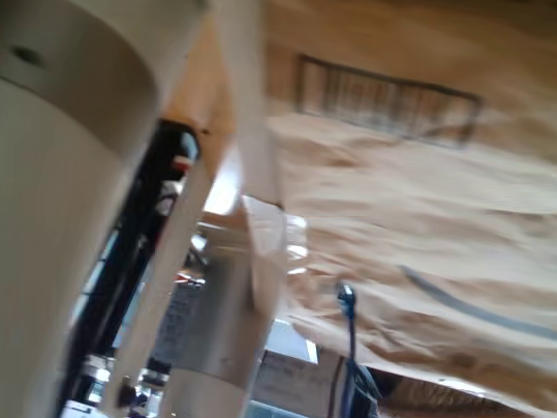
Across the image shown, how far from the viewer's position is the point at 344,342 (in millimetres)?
693

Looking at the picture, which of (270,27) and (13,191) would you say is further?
(270,27)

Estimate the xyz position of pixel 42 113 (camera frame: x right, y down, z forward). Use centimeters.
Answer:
(-8.2, -3.3, 22.1)

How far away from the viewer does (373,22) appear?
235 millimetres

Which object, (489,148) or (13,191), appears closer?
(13,191)

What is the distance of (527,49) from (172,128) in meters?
0.37

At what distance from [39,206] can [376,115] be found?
0.14 meters

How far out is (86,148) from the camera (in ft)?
0.76

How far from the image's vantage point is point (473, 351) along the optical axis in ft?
2.03

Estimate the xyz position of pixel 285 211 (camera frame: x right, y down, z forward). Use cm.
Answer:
(0.5, 0.2, 46.0)

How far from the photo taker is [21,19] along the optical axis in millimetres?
229

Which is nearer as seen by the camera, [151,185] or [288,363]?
[151,185]

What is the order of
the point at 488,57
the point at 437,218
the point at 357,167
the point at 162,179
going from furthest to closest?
the point at 162,179 → the point at 437,218 → the point at 357,167 → the point at 488,57

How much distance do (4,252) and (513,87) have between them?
190mm

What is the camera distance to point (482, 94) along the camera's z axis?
245mm

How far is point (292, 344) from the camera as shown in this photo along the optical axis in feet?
7.11

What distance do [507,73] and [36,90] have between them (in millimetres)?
171

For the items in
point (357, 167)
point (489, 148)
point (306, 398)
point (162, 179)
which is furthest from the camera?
point (306, 398)

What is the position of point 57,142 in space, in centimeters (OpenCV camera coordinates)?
(-7.7, -2.3, 22.2)

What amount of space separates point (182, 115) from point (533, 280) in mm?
298

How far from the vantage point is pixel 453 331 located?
59.5 cm

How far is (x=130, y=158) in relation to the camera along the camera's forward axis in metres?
0.26

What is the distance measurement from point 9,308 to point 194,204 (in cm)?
39.8
